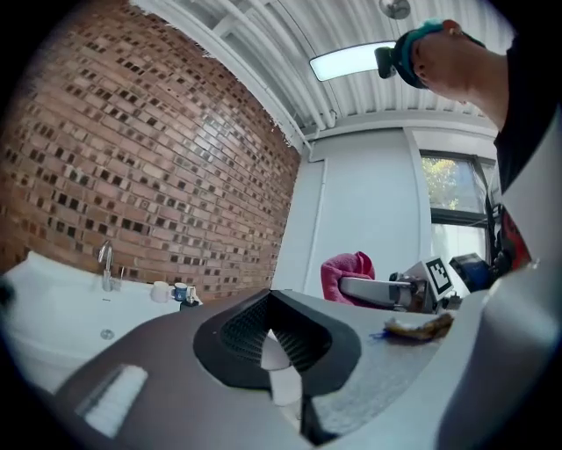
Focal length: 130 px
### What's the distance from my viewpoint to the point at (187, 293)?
2.2 feet

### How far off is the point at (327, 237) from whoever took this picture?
4.1 feet

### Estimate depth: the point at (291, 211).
5.2 feet

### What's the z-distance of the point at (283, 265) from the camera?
4.7 feet

